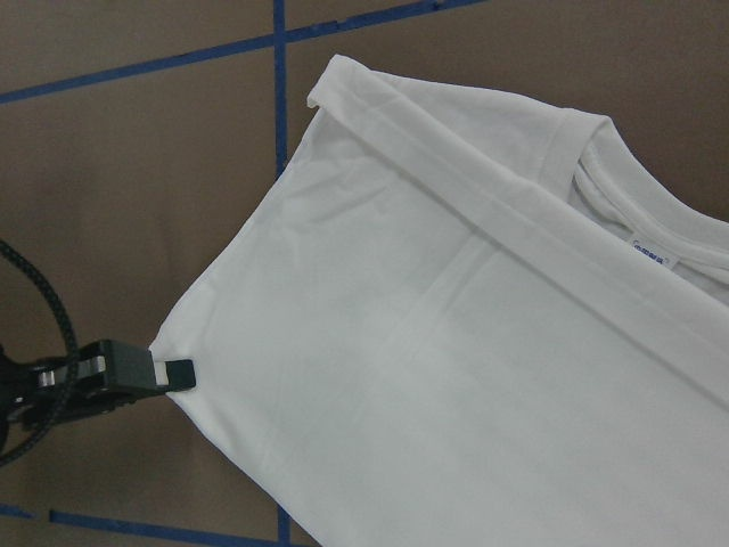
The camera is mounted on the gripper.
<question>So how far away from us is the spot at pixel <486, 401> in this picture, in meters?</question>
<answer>approximately 0.346 meters</answer>
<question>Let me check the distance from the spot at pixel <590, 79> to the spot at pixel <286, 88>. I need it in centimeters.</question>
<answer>approximately 21.9 centimeters</answer>
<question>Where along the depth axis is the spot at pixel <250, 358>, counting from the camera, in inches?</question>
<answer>approximately 15.7 inches</answer>
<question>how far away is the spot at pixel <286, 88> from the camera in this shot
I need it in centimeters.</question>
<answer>approximately 40.9 centimeters</answer>
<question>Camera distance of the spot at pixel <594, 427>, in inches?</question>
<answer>approximately 12.8 inches</answer>
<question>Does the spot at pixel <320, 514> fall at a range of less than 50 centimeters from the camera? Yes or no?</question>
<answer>yes</answer>
